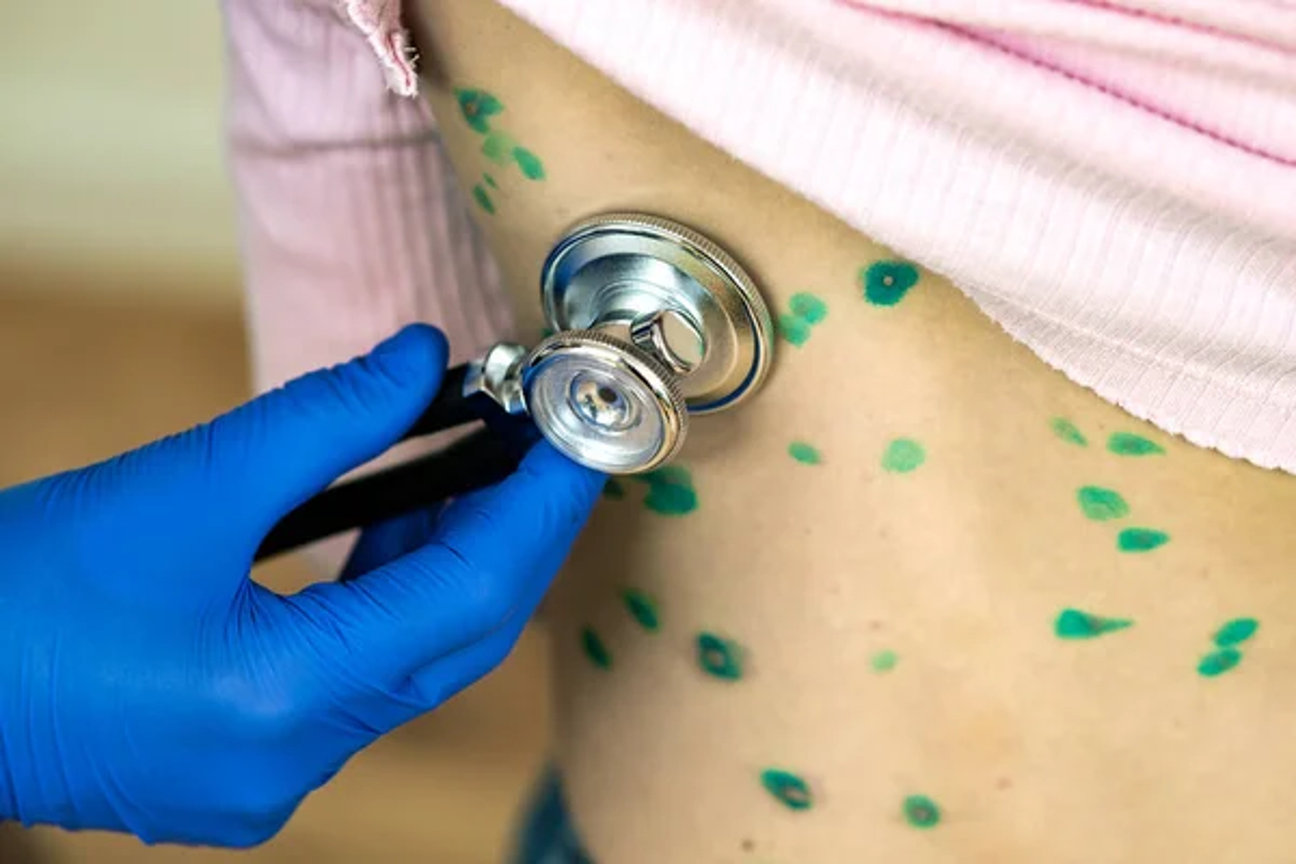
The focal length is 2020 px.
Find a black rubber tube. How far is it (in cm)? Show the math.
Location: (394, 491)
Endpoints: (258, 549), (515, 448)
Size in pixels = √((515 - 258)² + (549 - 448)²) = 276 px
Physical size ≈ 5.2 cm
Distance = focal length × physical size / size in pixels = 2020 × 5.2 / 276 = 38.1 cm
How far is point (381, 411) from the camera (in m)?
0.369
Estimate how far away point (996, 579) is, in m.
0.339
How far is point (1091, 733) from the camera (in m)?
0.353
